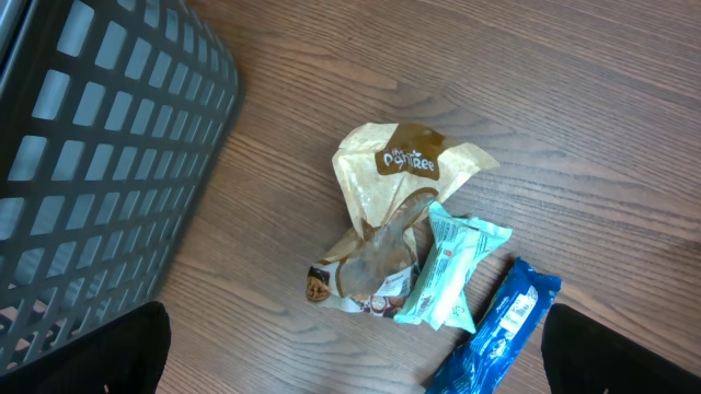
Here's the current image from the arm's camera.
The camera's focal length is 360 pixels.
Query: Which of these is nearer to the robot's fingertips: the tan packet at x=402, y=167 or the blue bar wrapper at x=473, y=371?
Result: The tan packet
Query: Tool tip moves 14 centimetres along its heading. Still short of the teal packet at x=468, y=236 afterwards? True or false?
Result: True
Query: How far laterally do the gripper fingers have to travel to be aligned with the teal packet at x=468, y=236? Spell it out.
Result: Right by eleven centimetres
